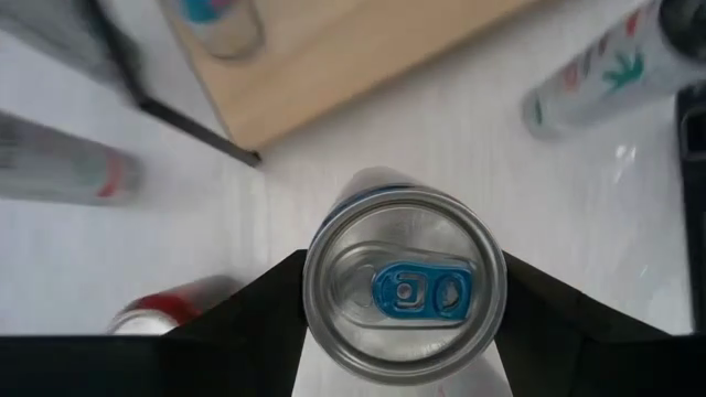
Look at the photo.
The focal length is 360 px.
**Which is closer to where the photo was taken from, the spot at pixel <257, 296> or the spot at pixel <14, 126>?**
the spot at pixel <257, 296>

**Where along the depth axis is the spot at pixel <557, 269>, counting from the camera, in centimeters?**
approximately 33.5 cm

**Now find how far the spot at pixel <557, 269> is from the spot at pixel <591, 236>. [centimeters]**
approximately 4.6 cm

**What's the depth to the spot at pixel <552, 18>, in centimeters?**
approximately 35.4 cm

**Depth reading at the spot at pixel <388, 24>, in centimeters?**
approximately 30.0 cm

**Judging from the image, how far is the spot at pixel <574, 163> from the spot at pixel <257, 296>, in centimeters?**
approximately 35.9 cm

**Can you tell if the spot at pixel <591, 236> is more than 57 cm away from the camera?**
no

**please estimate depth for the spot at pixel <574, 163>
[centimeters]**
approximately 34.3 cm

